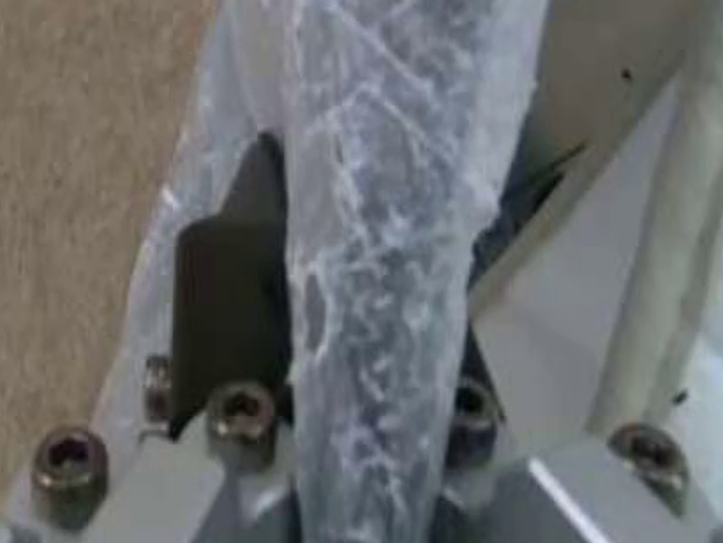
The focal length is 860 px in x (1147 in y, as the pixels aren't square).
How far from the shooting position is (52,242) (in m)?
0.371

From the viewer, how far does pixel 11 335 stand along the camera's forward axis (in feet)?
1.178

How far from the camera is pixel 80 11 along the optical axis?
395 millimetres

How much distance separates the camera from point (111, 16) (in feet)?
1.309

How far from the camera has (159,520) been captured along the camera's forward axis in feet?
0.274

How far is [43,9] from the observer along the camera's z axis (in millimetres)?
390

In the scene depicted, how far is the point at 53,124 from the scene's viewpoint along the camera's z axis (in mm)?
381

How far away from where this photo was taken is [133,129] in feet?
1.282

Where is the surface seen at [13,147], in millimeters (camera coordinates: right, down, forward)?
(-160, -43, 374)

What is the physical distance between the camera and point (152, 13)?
0.405 metres

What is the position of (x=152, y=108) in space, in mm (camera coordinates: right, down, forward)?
(-99, -58, 395)
